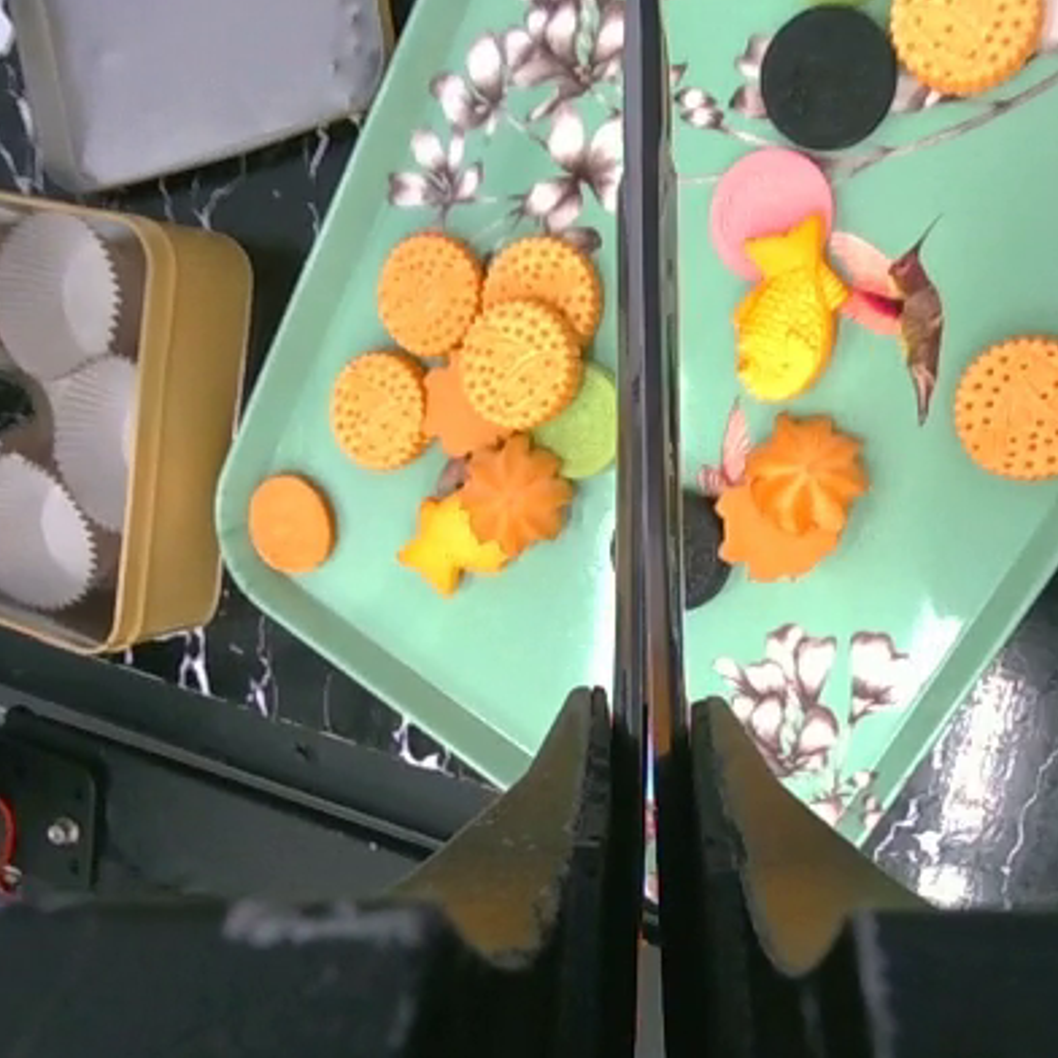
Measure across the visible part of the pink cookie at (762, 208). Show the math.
Real size ≈ 4.3 cm
Edge pixels: (713, 240), (820, 172)
Size in the image = √((820 - 713)² + (240 - 172)²) = 127 px
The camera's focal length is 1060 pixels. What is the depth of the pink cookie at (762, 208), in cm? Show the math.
Depth = focal length · real size / size in the image = 1060 · 4.3 / 127 = 35.9 cm
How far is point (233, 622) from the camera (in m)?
0.488
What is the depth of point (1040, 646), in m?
0.373
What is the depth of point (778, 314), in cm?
36.2
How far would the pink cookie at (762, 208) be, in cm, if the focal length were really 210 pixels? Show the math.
Depth = focal length · real size / size in the image = 210 · 4.3 / 127 = 7.1 cm
